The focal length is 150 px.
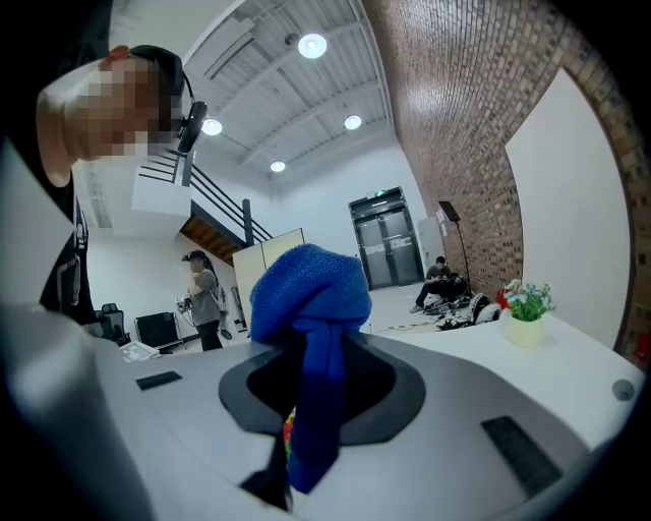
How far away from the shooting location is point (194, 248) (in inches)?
131.14

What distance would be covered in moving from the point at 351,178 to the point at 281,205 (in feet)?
10.472

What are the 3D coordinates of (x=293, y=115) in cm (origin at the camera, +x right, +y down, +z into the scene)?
(-103.7, -449.2, 382.7)

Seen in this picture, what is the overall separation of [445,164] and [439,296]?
97.22 inches

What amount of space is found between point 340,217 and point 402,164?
9.197 feet

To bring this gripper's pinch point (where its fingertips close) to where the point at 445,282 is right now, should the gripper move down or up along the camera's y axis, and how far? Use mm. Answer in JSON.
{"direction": "down", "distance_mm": 395}

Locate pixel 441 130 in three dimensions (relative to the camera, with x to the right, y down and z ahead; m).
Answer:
(1.771, -1.926, 1.617)

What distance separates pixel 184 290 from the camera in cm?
291.0

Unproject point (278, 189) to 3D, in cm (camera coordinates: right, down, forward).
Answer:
(-217.7, -304.2, 652.3)

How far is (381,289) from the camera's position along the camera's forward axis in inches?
193.18

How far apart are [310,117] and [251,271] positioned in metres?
4.798

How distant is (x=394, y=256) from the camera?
4.750 m

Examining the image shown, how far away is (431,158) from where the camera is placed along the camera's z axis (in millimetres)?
2441

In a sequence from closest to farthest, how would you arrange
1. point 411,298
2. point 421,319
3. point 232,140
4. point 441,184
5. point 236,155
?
point 421,319
point 441,184
point 411,298
point 232,140
point 236,155

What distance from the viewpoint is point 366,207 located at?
504.9 cm

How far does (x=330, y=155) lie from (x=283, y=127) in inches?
80.61

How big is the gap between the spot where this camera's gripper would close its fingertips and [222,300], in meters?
2.050

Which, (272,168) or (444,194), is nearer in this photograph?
(444,194)

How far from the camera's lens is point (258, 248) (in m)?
2.726

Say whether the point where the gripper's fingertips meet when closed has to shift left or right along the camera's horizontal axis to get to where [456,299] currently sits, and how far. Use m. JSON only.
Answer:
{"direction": "right", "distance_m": 2.187}

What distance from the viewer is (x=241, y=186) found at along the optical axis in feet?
16.111

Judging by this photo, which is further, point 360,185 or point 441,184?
point 360,185

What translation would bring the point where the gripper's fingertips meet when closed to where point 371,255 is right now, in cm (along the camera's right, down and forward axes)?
(154.6, -7.7, 496.2)

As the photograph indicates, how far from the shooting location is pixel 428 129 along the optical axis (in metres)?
1.998

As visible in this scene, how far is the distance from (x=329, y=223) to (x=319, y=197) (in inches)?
42.98

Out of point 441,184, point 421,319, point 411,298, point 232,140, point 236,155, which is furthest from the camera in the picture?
point 236,155

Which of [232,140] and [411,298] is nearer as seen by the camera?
[411,298]
